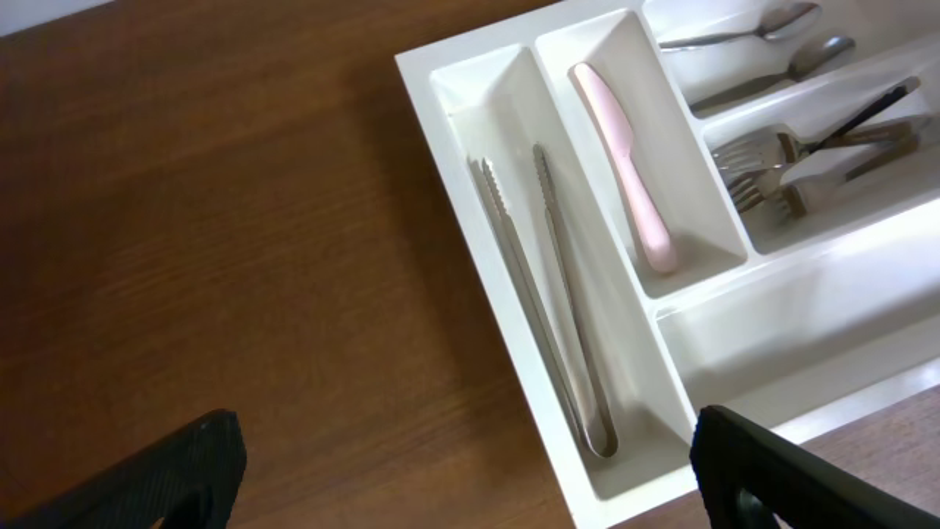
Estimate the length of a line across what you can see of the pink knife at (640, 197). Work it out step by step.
Physical size ~ 17.2 cm
Opposite edges: (587, 65), (670, 271)
Size in pixels = sqrt((670 - 587)**2 + (271 - 65)**2) = 222 px
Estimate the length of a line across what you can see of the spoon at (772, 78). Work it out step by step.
Physical size ~ 10.5 cm
Opposite edges: (725, 103), (850, 38)
Size in pixels = sqrt((850 - 725)**2 + (103 - 38)**2) = 141 px
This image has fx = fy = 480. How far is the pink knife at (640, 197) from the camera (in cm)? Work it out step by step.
Distance = focal length * physical size / size in pixels = 480 * 17.2 / 222 = 37.2 cm
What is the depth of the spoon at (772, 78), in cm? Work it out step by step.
Distance = focal length * physical size / size in pixels = 480 * 10.5 / 141 = 35.7 cm
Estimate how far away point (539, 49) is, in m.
0.341
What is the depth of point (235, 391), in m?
0.339
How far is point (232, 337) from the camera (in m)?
0.345
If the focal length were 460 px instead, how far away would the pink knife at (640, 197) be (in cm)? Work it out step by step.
Distance = focal length * physical size / size in pixels = 460 * 17.2 / 222 = 35.6 cm
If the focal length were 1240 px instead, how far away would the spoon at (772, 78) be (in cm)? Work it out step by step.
Distance = focal length * physical size / size in pixels = 1240 * 10.5 / 141 = 92.3 cm
